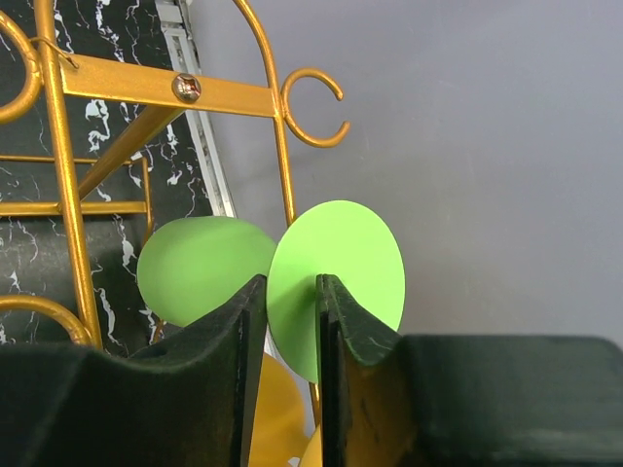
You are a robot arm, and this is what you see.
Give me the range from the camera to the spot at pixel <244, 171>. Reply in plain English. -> The spot at pixel <244, 171> sits about 19.4 inches away.
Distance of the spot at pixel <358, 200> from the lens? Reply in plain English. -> It's about 13.8 inches away.
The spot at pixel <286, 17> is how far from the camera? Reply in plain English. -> It's 14.8 inches away.
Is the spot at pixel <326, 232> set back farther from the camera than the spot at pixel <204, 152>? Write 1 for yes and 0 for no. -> 0
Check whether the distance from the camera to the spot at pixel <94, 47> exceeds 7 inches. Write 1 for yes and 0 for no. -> 1
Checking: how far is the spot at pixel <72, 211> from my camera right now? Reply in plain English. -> That's 4.0 inches.
